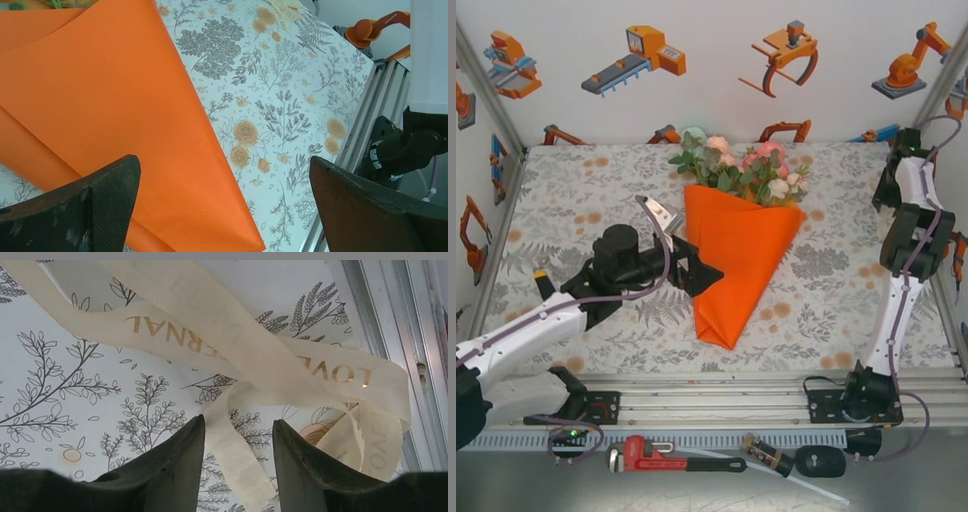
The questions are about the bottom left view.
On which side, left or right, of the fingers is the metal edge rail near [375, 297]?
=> right
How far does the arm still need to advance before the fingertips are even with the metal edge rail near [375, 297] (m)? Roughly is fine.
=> approx. 0.06 metres
